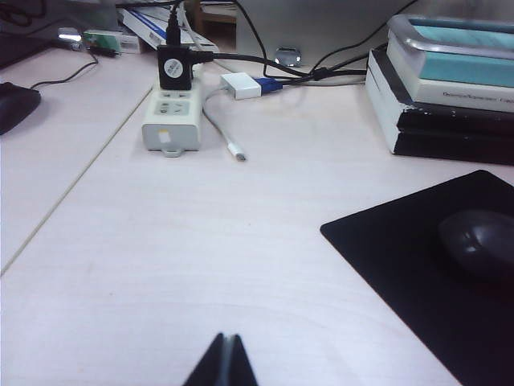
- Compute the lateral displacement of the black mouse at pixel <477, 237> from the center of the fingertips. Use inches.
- 6.2 inches right
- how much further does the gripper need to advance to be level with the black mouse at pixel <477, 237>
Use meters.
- 0.148 meters
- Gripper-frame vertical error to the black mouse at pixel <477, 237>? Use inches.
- 2.9 inches down
